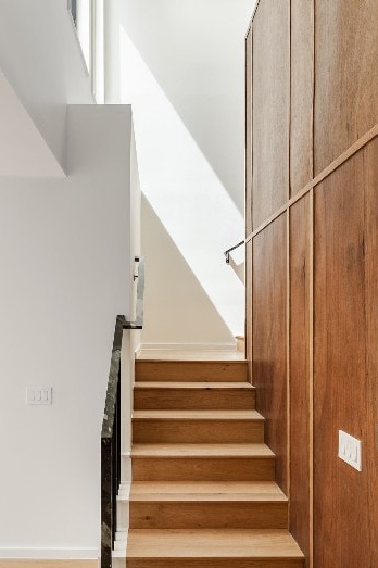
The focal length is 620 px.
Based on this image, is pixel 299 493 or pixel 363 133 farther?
pixel 299 493

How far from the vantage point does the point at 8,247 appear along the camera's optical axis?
3797mm

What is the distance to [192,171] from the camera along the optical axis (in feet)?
21.1

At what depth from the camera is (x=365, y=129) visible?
2054 millimetres

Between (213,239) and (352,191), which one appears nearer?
(352,191)

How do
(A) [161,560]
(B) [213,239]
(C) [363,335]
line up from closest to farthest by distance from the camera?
(C) [363,335]
(A) [161,560]
(B) [213,239]

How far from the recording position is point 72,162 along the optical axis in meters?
3.82

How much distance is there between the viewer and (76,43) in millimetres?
4500

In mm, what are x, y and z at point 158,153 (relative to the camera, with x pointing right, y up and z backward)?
(-322, 1349, -6452)

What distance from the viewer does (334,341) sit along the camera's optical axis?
7.70 feet

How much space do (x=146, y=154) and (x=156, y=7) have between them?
156 centimetres

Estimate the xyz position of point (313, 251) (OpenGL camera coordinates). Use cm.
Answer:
(53, 14, -267)

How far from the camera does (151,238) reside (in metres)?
6.30

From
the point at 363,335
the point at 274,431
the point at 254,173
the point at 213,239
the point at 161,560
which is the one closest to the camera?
the point at 363,335

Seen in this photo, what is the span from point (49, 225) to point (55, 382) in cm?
97

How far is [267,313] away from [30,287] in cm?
146

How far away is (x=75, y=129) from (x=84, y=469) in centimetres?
209

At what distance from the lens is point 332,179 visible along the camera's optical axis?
7.91ft

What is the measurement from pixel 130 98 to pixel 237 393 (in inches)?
148

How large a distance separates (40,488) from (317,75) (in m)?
2.79

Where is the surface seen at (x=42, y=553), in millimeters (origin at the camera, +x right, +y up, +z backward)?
(-885, -1633, -3679)

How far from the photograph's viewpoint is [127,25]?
657 centimetres

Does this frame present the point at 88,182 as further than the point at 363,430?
Yes
